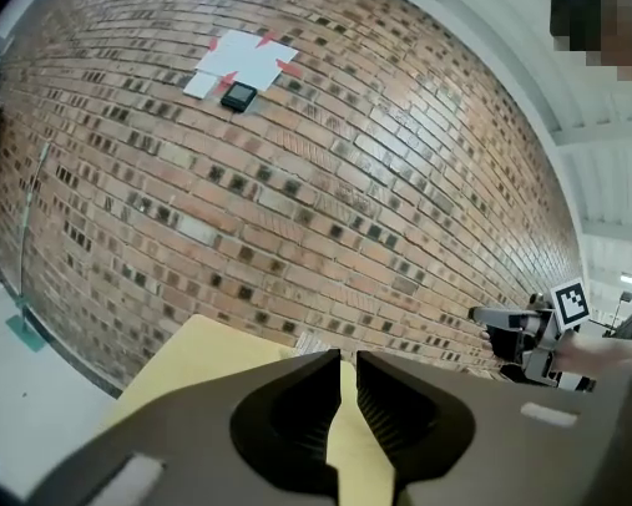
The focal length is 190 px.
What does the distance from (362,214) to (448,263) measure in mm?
443

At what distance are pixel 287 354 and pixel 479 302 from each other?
0.96 m

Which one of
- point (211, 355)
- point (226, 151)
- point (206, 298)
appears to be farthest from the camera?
point (206, 298)

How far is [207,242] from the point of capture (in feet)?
1.83

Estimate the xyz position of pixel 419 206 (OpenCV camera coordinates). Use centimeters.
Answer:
(37.5, -17.8, 61.7)

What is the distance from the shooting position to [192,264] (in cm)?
56.2

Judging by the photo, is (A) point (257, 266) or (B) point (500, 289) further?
(B) point (500, 289)

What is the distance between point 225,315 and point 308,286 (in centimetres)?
30.2

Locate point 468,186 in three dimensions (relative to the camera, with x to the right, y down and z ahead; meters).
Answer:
(0.639, -0.300, 0.628)

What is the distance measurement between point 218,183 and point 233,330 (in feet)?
1.54

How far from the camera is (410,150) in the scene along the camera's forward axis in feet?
1.91

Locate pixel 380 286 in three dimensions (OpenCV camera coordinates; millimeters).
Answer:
(234, 120, 647)

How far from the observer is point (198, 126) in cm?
49.8

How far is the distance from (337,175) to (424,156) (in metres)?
0.35

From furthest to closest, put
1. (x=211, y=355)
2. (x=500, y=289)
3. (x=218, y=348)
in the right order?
(x=500, y=289) > (x=218, y=348) > (x=211, y=355)

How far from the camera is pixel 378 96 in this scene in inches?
21.19

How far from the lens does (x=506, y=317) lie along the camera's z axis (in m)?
0.18

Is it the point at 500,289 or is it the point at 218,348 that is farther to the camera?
the point at 500,289

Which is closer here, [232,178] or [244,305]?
[232,178]

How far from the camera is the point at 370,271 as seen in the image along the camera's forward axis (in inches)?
24.94

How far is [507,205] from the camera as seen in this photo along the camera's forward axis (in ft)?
2.21

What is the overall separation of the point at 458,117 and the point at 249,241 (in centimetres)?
97.1

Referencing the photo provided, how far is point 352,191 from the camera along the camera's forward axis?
58.4 centimetres
